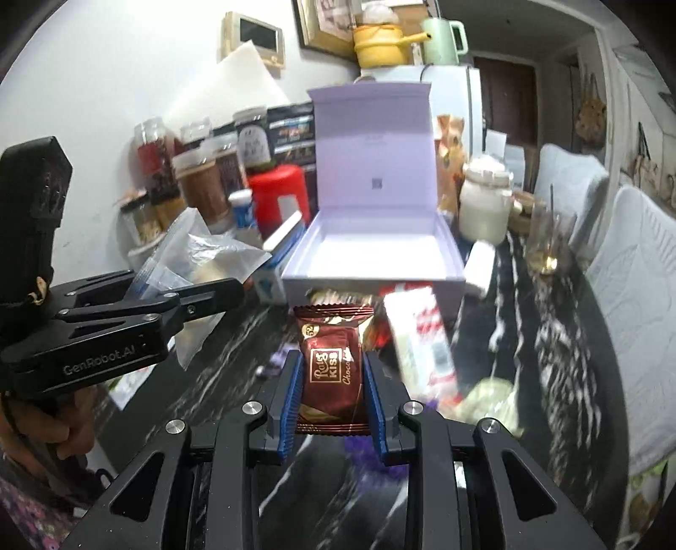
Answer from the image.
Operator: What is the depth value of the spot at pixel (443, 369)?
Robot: approximately 22.2 centimeters
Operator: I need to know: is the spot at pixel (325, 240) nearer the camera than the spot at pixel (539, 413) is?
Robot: no
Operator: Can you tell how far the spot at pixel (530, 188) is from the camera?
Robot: approximately 69.1 centimeters
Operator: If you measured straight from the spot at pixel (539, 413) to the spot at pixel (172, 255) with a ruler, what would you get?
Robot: approximately 34.0 centimeters
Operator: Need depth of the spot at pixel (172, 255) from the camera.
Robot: approximately 14.3 centimeters
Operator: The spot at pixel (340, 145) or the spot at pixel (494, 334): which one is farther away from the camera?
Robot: the spot at pixel (340, 145)
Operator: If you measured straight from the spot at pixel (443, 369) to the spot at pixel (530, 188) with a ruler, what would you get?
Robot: approximately 88.8 centimeters
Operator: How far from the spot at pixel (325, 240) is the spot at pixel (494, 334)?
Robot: approximately 33.4 centimeters
